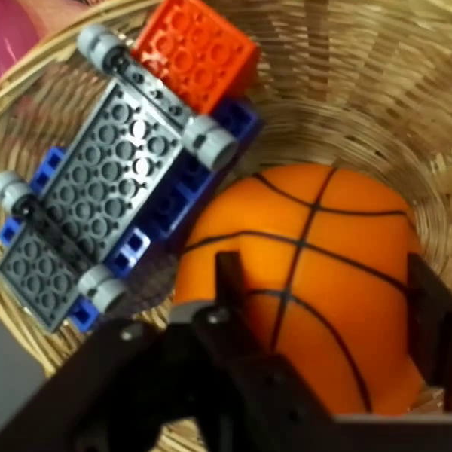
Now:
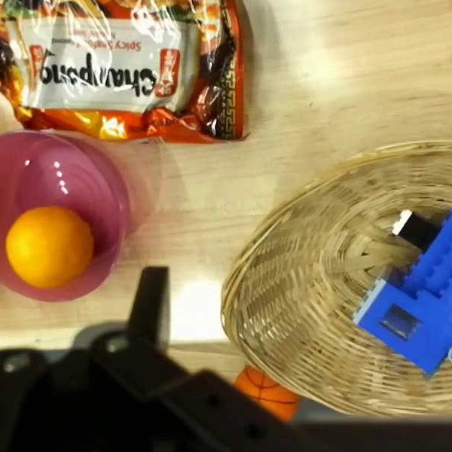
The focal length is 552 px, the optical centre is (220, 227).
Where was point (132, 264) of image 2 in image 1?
hidden
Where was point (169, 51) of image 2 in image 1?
out of view
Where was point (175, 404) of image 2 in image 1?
on the gripper
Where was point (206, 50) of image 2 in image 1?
out of view
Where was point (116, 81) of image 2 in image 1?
out of view
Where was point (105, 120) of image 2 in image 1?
out of view
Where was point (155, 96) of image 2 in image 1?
out of view
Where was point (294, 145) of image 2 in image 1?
hidden
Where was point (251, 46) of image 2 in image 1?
out of view
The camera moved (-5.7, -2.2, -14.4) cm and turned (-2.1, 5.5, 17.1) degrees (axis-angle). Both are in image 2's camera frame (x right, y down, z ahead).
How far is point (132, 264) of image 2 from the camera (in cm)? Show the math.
Match in image 1: hidden, so can't triangulate
Estimated depth ≈ 41.1 cm
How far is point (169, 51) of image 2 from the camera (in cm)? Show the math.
Match in image 1: out of view, so can't triangulate
Estimated depth ≈ 31.8 cm
